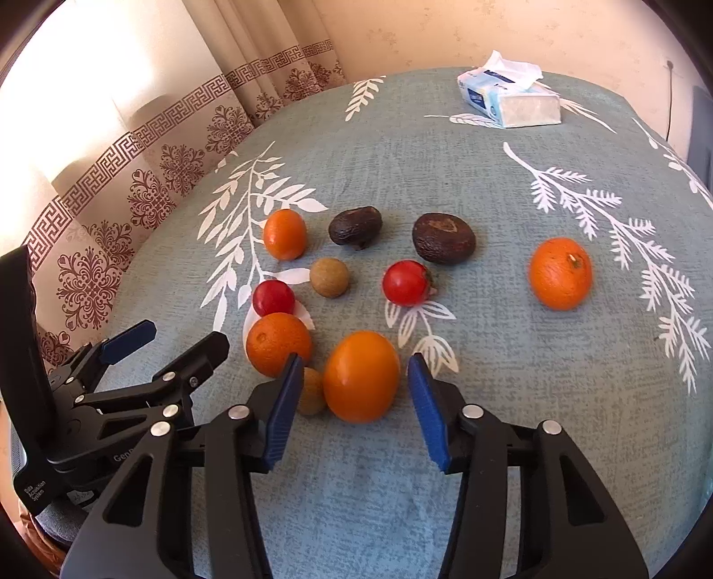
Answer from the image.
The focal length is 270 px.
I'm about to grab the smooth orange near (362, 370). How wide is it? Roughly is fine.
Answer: 3 centimetres
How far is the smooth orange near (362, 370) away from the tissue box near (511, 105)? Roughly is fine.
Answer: 31 centimetres
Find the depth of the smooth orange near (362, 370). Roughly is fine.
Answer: 11 centimetres
